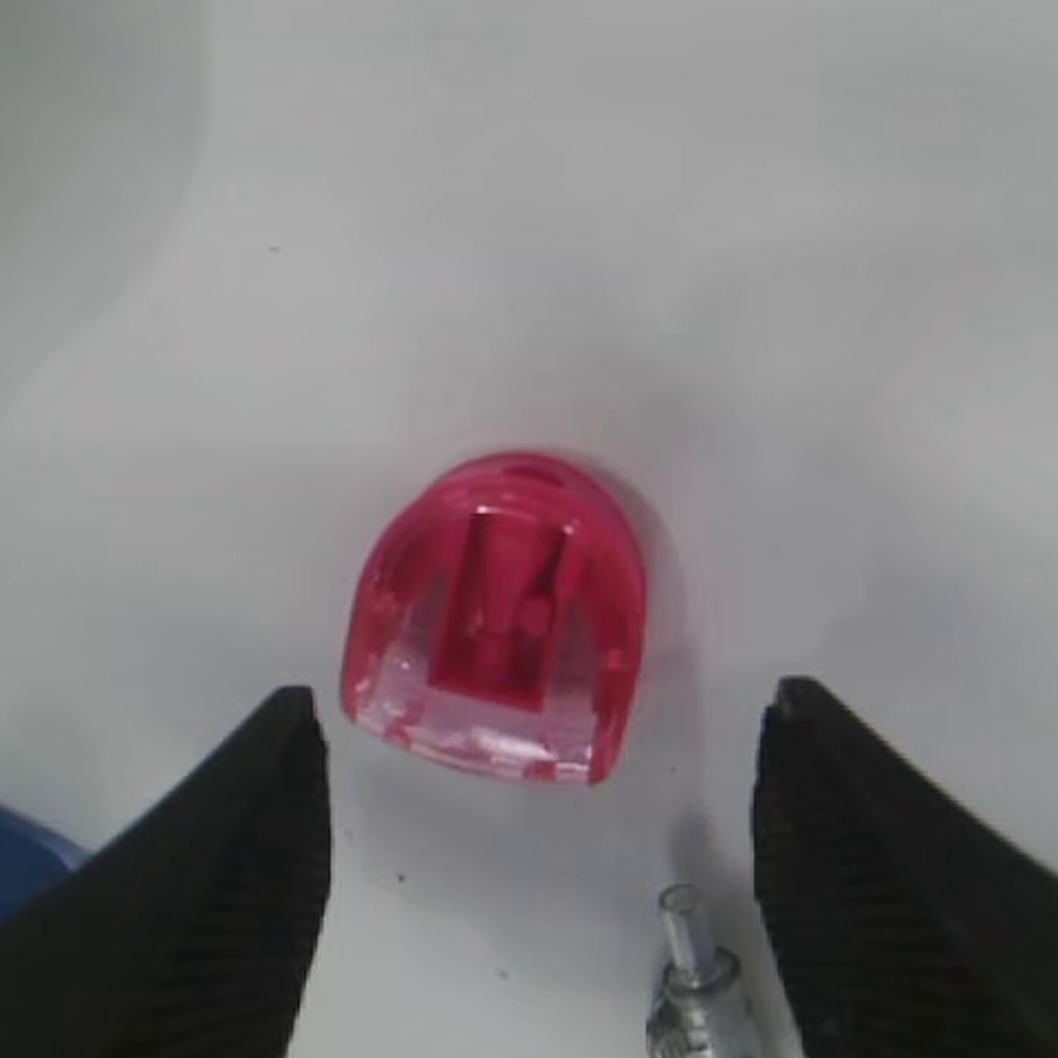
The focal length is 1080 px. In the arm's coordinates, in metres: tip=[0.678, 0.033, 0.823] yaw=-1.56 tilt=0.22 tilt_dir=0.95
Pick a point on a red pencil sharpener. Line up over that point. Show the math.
Red pencil sharpener: pixel (492, 651)
Spot straight below the gripper: (550, 661)
Offset right in the picture ≈ -0.007 m
Offset up in the picture ≈ 0.000 m
Picture right, in the arm's axes = (cos(yaw), sin(yaw)) = (cos(-1.56), sin(-1.56)) = (0.011, -1.000)
Picture up, in the arm's axes = (-sin(yaw), cos(yaw)) = (1.000, 0.011)
Move = offset right × picture right + offset up × picture up = -0.007 × (0.011, -1.000) + 0.000 × (1.000, 0.011) = (0.000, 0.007) m
New position = tip + move = (0.678, 0.033) + (0.000, 0.007) = (0.678, 0.040) m
Distance to move = √(0.000² + 0.007²) = 0.007 m
Lined up before the move (within 0.02 m)? 0.007 < 0.02, so yes
